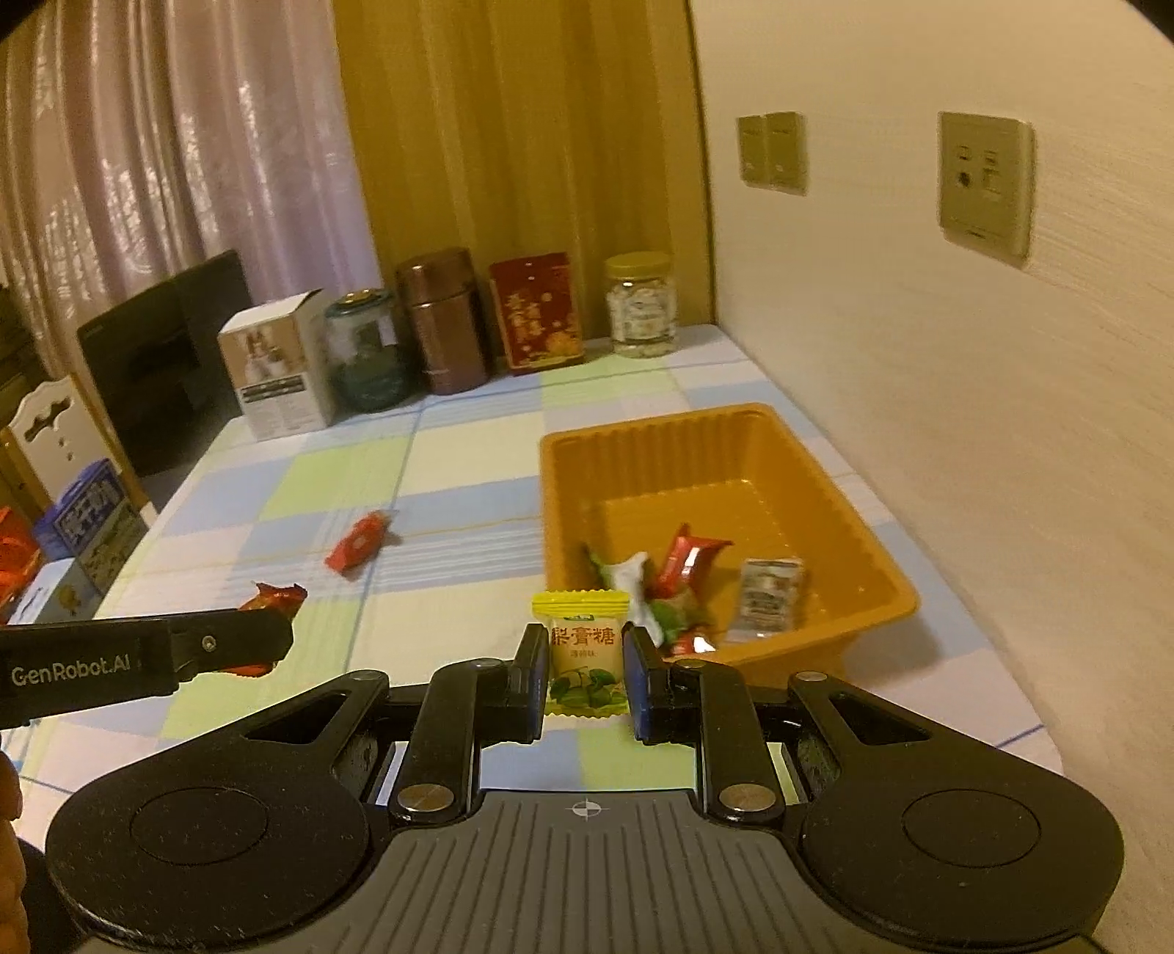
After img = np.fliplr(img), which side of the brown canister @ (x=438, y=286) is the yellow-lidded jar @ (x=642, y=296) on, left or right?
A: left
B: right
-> A
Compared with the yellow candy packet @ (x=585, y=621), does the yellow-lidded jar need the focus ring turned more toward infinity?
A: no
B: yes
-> B
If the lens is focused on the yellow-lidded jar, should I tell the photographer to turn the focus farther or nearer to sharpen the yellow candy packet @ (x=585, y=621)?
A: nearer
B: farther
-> A
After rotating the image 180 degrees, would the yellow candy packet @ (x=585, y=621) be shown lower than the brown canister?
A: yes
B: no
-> B
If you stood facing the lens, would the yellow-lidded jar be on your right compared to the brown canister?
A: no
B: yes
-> A
